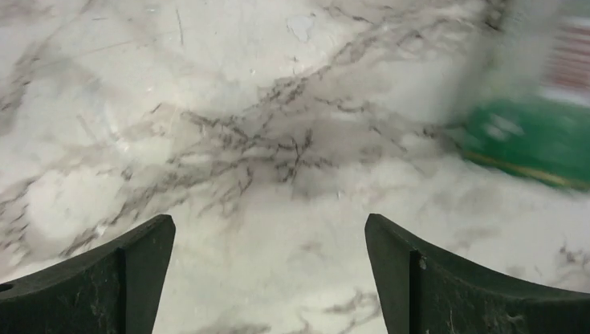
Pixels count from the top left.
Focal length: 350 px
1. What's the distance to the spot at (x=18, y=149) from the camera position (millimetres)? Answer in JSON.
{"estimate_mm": 206}
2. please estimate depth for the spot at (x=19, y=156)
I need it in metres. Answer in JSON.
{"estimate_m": 0.207}
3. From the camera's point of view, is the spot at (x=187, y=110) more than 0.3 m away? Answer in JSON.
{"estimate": false}
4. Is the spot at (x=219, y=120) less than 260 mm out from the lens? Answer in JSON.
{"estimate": true}
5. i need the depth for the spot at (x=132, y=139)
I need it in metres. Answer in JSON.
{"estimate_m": 0.208}
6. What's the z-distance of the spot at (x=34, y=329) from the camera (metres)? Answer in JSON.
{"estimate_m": 0.064}
